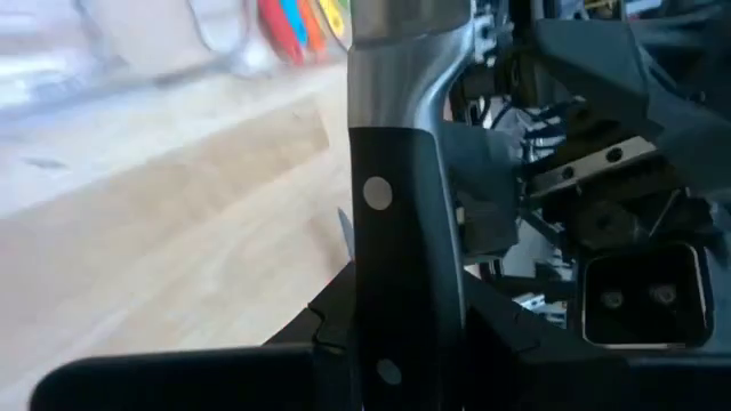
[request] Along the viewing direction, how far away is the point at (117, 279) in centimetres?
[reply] approximately 19.7 centimeters
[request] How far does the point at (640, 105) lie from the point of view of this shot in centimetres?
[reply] approximately 10.5 centimeters
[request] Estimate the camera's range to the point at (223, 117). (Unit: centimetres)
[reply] approximately 24.8 centimeters
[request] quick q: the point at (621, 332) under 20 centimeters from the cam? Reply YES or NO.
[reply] YES
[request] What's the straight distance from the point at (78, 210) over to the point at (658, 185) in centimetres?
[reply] approximately 26.5 centimeters
